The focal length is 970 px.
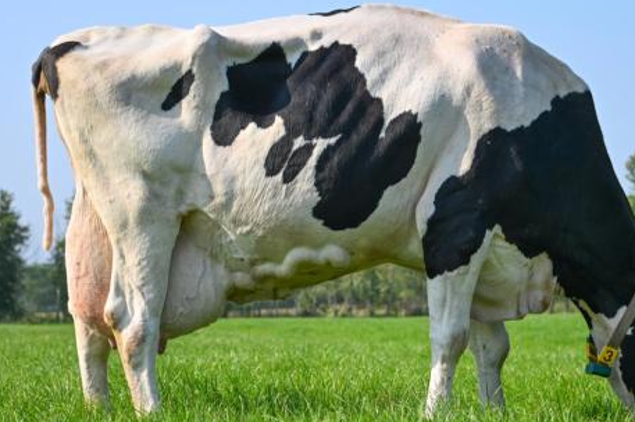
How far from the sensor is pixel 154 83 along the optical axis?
244 inches

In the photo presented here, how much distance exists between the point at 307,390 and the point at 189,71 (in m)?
2.78

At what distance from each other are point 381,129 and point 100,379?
2.64 meters

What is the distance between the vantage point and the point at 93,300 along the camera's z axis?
659 cm

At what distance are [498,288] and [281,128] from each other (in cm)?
165

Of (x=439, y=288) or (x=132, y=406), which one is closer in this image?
(x=439, y=288)

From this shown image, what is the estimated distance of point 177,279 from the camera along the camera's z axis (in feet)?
20.5

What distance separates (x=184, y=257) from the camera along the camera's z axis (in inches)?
247

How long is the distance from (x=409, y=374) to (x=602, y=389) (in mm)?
2246

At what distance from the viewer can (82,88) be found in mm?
6337

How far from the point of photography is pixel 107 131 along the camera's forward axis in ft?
20.5

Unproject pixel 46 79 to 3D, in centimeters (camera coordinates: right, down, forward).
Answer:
(-179, -87, 661)

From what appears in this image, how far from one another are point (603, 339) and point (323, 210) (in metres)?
1.99

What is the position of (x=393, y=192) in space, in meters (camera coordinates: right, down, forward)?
(0.46, -0.11, 5.78)

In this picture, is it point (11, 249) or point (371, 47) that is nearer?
point (371, 47)

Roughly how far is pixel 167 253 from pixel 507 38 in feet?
8.30

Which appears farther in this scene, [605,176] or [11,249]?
[11,249]

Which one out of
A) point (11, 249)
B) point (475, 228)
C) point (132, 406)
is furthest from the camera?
point (11, 249)

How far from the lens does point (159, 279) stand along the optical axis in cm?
615

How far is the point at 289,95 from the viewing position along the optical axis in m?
6.03

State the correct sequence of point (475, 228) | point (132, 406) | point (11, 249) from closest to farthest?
point (475, 228)
point (132, 406)
point (11, 249)

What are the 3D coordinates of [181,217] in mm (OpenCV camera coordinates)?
(-848, 38, 6188)

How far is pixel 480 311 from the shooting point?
19.9 ft
